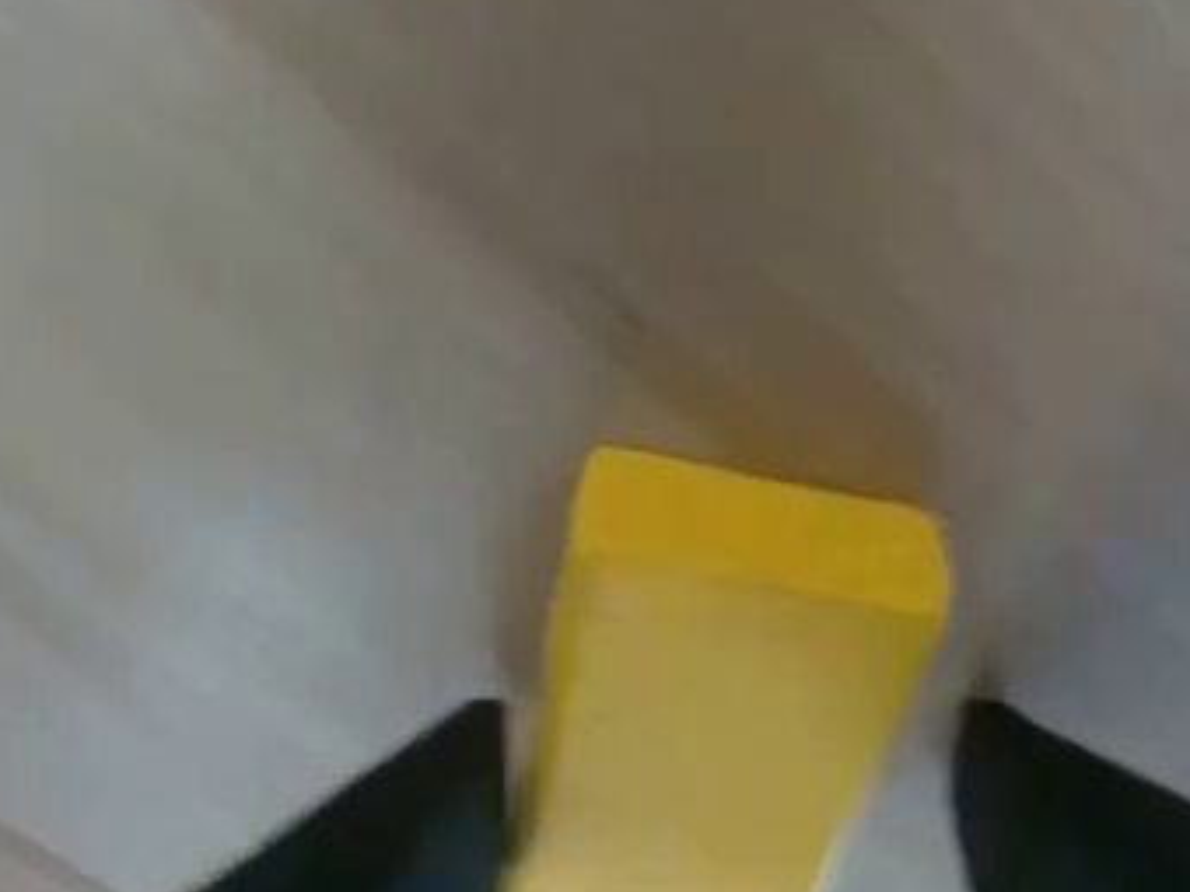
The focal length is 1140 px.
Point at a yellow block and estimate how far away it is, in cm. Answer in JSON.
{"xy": [754, 592], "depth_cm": 8.0}
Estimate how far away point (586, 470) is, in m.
0.095
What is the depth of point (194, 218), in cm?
8.9
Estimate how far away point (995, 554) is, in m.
0.095
